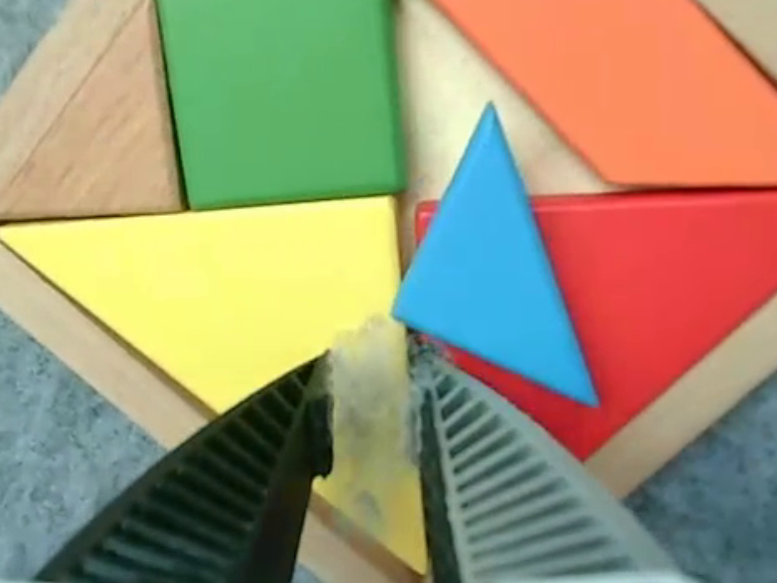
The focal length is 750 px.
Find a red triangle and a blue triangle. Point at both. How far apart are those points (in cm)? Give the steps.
Red triangle: at (695, 276), depth ≈ 11.6 cm
Blue triangle: at (495, 259), depth ≈ 11.1 cm
Offset in the image plane ≈ 3.2 cm
Depth offset = 11.6 − 11.1 = 0.5 cm
Distance = √(offset in the image plane² + depth offset²) = √(3.2² + 0.5²) = 3.2 cm
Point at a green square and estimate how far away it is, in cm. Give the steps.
Position in the image: (279, 86)
Edges: (169, 100), (396, 72)
Size in pixels = √((396 − 169)² + (100 − 72)²) = 229 px
True size ≈ 3.6 cm
Distance = focal length × true size ÷ size in pixels = 750 × 3.6 ÷ 229 = 11.8 cm
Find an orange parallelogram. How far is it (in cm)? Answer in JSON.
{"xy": [620, 57], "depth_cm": 11.0}
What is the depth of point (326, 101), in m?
0.116
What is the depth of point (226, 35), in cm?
11.5
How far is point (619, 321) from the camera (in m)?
0.119
